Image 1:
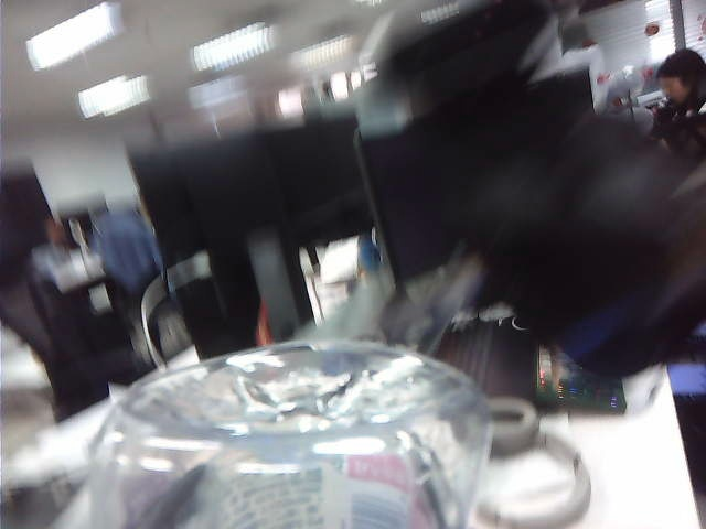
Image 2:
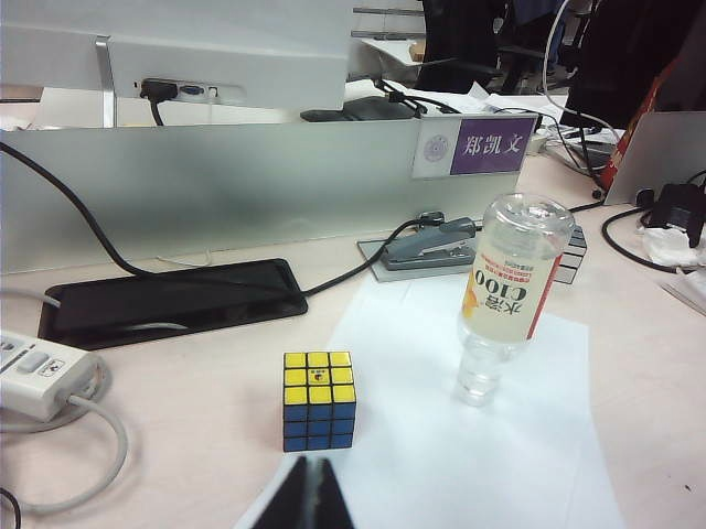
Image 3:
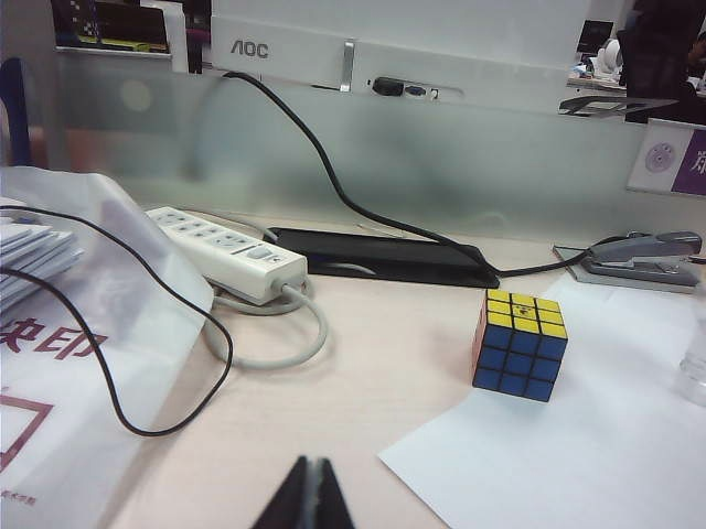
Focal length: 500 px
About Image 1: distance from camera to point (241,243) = 1.02 m
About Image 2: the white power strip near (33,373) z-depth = 0.40 m
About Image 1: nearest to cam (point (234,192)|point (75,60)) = Point (234,192)
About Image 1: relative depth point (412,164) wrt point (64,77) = -3.86 m
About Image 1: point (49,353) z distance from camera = 1.78 m
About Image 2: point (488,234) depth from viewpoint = 0.38 m
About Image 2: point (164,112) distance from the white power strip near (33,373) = 0.40 m
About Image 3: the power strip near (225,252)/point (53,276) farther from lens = The power strip near (225,252)
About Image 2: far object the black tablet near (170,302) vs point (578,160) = Point (578,160)
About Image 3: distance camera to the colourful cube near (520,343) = 0.36 m
